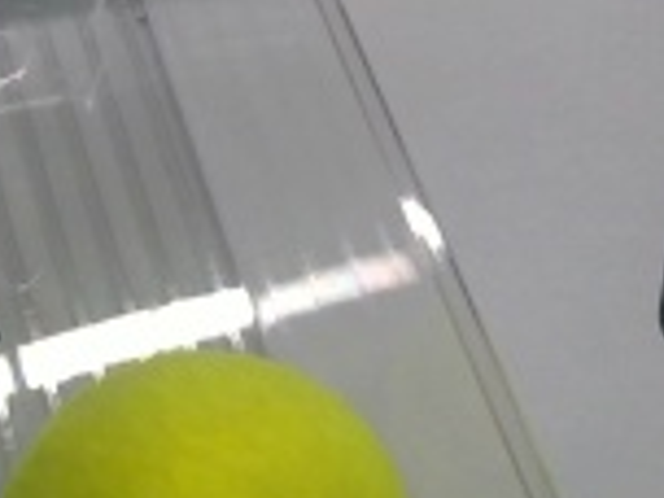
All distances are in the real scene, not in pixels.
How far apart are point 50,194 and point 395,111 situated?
0.092m

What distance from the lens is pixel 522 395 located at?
0.759 feet

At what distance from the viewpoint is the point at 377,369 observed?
8.69 inches

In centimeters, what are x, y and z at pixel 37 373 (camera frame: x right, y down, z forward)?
(-6.2, 2.6, 19.5)

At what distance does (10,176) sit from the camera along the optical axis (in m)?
0.206

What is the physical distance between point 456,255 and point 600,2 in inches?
4.05

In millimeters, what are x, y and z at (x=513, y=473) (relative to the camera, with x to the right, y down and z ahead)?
(40, 50, 223)

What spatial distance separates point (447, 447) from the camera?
0.720 ft

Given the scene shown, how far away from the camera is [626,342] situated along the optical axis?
0.247 m

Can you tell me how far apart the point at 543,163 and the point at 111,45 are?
118mm

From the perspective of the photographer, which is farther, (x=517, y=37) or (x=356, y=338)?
(x=517, y=37)

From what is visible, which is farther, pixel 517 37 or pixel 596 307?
pixel 517 37

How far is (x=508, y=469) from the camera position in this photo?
22.3 cm

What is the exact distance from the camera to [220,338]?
8.31 inches

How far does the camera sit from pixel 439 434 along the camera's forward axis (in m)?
0.220

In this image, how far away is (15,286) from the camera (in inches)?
7.82

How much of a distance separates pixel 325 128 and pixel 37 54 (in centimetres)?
7.3

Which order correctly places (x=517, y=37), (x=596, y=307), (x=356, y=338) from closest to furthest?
(x=356, y=338), (x=596, y=307), (x=517, y=37)

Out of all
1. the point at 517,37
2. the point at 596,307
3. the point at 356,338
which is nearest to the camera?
the point at 356,338

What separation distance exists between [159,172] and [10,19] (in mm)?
52

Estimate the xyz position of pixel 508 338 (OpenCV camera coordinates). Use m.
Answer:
(0.042, 0.021, 0.236)

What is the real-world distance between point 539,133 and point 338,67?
0.191 ft
